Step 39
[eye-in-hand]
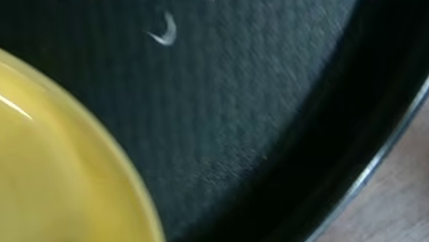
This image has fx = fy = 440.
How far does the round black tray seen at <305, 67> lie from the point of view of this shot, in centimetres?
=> The z-distance from the camera to the round black tray seen at <305, 67> is 14.7 cm.
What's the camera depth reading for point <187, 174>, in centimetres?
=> The z-distance from the camera to point <187, 174> is 14.0 cm.
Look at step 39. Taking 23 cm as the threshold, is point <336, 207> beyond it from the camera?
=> No.
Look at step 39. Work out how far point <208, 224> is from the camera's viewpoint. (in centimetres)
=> The photo places point <208, 224> at a depth of 14.8 cm.
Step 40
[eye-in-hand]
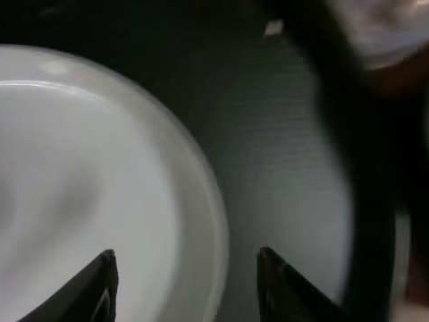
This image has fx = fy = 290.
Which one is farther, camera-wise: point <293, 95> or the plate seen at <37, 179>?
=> Ranking point <293, 95> and the plate seen at <37, 179> by depth, the farther comes out as point <293, 95>.
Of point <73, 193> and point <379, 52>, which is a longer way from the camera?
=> As for point <73, 193> and point <379, 52>, the farther away is point <379, 52>.
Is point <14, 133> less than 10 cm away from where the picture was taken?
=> No.
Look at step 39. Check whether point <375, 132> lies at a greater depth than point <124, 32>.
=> Yes.
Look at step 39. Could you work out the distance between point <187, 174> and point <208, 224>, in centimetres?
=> The distance from point <187, 174> to point <208, 224> is 2.0 cm.
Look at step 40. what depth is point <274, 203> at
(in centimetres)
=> Looking through the camera, point <274, 203> is about 17.3 cm away.
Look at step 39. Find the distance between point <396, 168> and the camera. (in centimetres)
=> The distance between the lens and point <396, 168> is 17.3 cm.
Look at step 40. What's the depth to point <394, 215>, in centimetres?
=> Measured from the camera, point <394, 215> is 18.6 cm away.
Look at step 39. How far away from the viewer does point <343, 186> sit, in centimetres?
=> From the lens, point <343, 186> is about 14.4 cm away.
